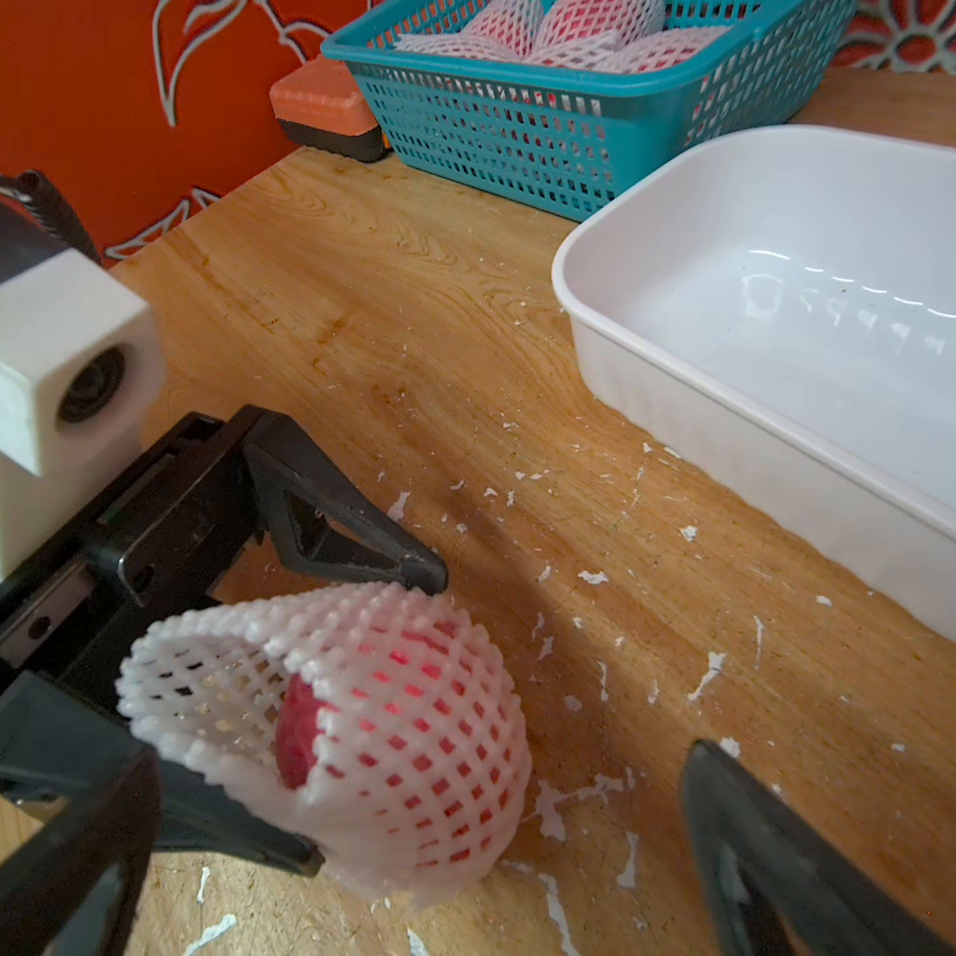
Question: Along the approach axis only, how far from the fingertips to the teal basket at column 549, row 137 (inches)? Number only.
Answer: 13.0

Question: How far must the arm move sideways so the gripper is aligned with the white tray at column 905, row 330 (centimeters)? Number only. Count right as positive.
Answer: 23.3

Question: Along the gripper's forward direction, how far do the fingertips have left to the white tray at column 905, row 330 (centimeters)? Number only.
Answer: 20.0

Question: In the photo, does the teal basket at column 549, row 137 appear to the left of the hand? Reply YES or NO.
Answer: NO

